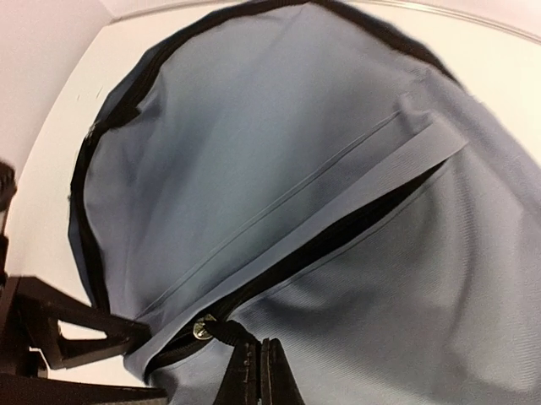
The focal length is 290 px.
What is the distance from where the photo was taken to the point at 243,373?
7.0 centimetres

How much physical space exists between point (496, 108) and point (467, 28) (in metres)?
0.134

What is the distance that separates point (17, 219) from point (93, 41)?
1.315 ft

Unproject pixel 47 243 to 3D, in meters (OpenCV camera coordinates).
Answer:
(-0.319, 0.059, 0.345)

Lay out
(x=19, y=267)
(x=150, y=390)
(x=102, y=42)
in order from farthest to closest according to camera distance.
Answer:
(x=102, y=42)
(x=19, y=267)
(x=150, y=390)

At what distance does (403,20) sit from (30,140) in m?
0.674

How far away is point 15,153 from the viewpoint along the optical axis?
0.420 m

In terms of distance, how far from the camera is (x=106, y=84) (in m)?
0.412

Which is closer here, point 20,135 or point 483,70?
point 483,70

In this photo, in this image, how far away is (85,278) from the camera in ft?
0.713

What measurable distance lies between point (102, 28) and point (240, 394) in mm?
716

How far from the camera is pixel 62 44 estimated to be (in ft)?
1.481

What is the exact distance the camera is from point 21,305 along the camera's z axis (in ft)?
0.352

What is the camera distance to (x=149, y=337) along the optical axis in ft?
0.499

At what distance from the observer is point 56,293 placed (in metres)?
0.124

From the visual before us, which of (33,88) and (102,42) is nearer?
(33,88)

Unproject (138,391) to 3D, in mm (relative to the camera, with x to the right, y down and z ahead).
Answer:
(-58, 87, 106)
